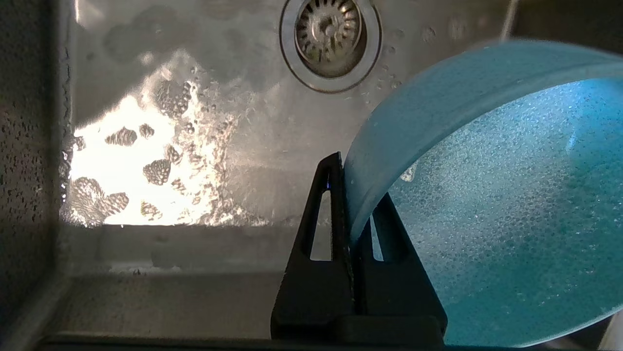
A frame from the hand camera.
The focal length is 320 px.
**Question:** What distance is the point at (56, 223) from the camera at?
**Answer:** 27.9 centimetres

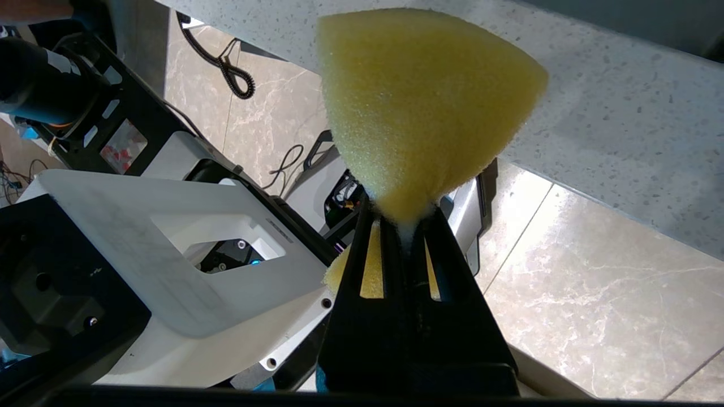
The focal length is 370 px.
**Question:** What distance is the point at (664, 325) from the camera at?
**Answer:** 103.3 centimetres

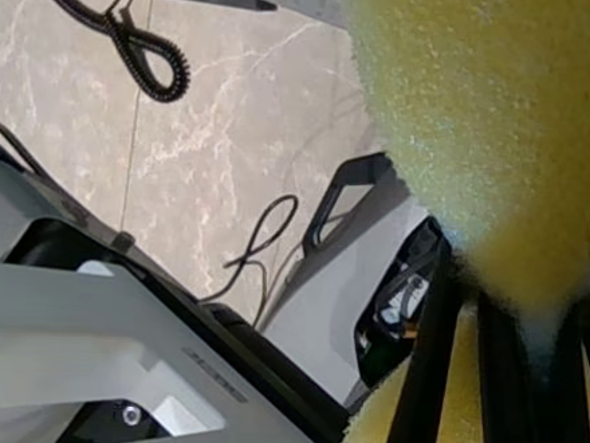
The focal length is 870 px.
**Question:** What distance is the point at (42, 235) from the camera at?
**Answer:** 46.8 centimetres

